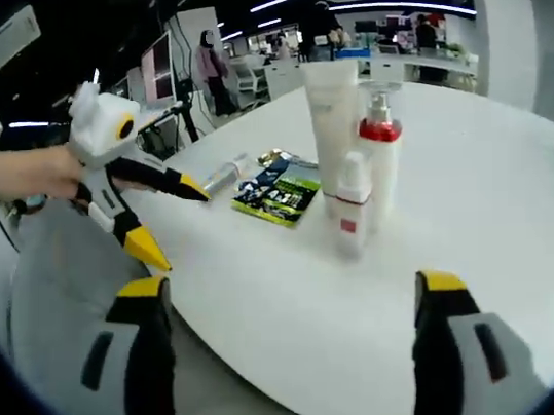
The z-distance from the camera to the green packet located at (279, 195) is 13 in.
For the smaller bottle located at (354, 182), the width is 1 in.
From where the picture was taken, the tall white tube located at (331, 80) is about 7 in away.
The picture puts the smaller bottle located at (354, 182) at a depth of 7 in.
